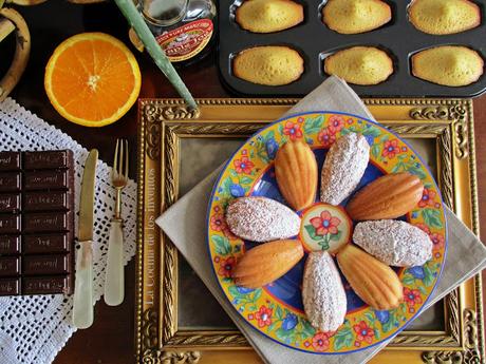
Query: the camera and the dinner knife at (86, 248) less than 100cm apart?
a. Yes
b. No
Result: a
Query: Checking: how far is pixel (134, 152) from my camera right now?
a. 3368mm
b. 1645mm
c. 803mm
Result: c
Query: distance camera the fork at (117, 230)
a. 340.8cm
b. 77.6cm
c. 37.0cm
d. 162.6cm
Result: b
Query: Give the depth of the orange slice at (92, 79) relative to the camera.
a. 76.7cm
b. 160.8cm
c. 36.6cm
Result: a
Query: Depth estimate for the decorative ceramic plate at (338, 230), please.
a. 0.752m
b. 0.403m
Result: a
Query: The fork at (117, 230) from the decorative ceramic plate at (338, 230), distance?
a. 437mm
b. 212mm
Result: b
